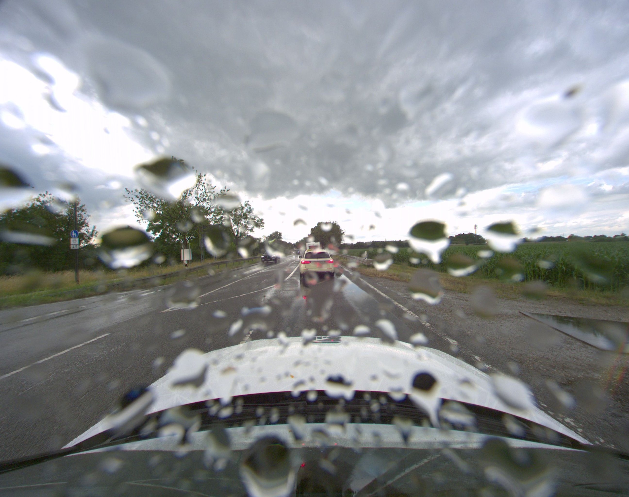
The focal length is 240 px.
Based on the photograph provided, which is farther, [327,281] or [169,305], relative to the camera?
[327,281]

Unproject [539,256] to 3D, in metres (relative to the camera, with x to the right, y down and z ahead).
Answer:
(11.43, 0.47, 12.20)

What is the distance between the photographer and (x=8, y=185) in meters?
25.5

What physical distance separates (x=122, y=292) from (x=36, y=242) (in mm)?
26680

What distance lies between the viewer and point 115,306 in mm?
7065

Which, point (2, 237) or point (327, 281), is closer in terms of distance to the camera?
point (327, 281)

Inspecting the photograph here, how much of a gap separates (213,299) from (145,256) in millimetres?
39410

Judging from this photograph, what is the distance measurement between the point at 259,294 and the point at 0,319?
268 inches

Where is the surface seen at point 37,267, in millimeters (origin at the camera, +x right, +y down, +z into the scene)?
(-31261, 2177, 26127)

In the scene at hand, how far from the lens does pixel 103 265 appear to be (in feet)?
108

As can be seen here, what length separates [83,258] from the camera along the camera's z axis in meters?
31.3

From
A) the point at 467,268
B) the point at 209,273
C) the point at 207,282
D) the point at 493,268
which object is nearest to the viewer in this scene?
the point at 207,282

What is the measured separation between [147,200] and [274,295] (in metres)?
27.0

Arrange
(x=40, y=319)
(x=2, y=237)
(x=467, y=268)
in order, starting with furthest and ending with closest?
(x=2, y=237), (x=467, y=268), (x=40, y=319)

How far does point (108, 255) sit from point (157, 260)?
7673 mm

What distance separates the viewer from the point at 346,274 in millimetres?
12927

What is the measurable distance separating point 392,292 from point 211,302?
5.79m

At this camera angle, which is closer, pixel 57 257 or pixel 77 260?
pixel 57 257

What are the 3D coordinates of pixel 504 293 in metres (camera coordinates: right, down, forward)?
(6.91, 1.71, 8.74)

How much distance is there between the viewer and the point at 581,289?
29.4 feet

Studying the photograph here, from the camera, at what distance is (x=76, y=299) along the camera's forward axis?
30.1ft

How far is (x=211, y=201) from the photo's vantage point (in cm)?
2835

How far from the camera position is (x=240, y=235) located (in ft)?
142
